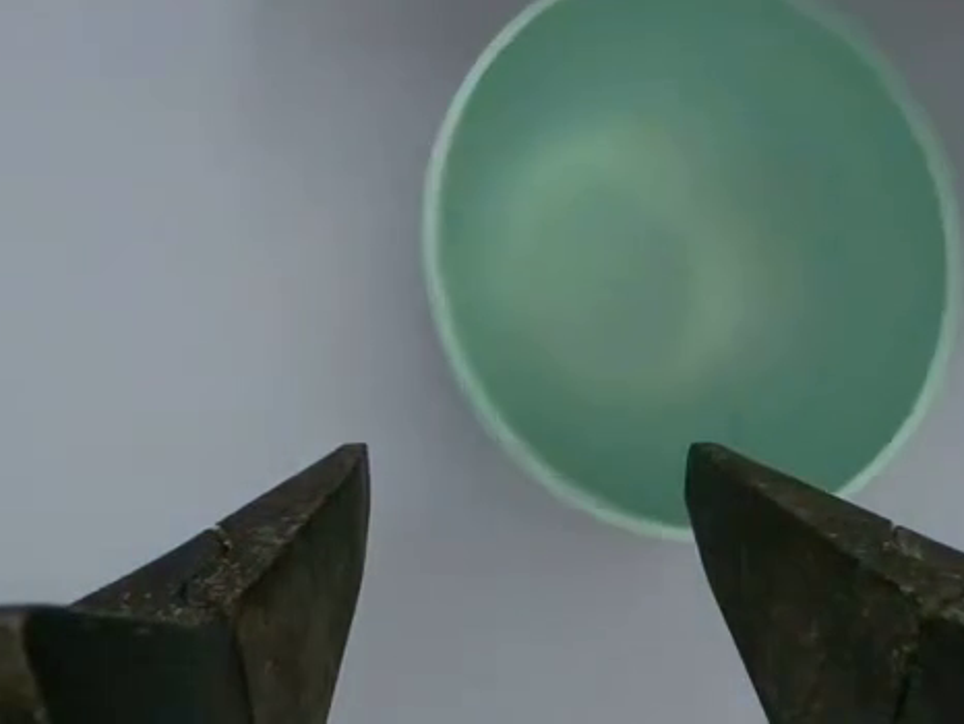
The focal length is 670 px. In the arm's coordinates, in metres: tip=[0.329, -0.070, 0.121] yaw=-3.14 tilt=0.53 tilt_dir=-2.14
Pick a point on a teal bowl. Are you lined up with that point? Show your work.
Teal bowl: at (691, 249)
Spot straight below the gripper: (389, 446)
Gap right in the image ≈ 0.113 m
Gap up in the image ≈ 0.074 m
Image right, in the arm's axes = (cos(yaw), sin(yaw)) = (cos(-3.14), sin(-3.14)) = (-1.000, -0.002)
Image up, in the arm's axes = (-sin(yaw), cos(yaw)) = (0.002, -1.000)
Move = gap right × image right + gap up × image up = 0.113 × (-1.000, -0.002) + 0.074 × (0.002, -1.000) = (-0.113, -0.074) m
Target = tip + move = (0.329, -0.070) + (-0.113, -0.074) = (0.216, -0.144) m
Distance to move = √((-0.113)² + (-0.074)²) = 0.135 m
Lined up (within 0.02 m)? 0.135 ≥ 0.02, so no
